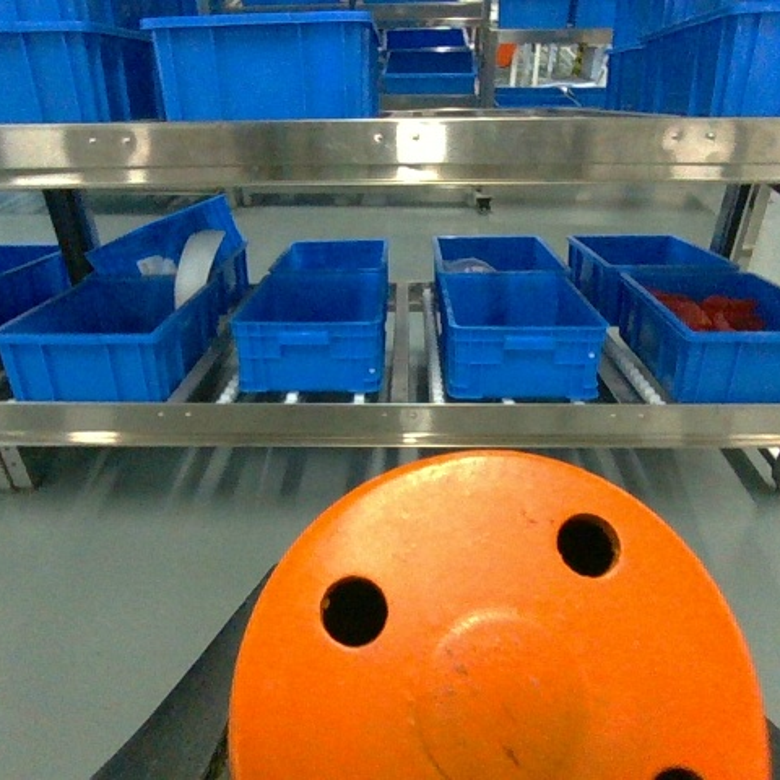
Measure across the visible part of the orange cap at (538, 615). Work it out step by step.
Real size ≈ 5.6 cm
Edge pixels: (251, 615), (733, 615)
Apparent size = 733 − 251 = 482 px
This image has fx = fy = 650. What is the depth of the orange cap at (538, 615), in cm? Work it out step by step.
Distance from the camera = focal length × real size ÷ apparent size = 650 × 5.6 ÷ 482 = 7.6 cm
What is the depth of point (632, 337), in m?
1.630
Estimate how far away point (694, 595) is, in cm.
7.6
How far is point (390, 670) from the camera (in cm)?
7.2
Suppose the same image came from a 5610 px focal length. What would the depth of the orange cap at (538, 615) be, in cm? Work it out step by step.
Distance from the camera = focal length × real size ÷ apparent size = 5610 × 5.6 ÷ 482 = 65.2 cm
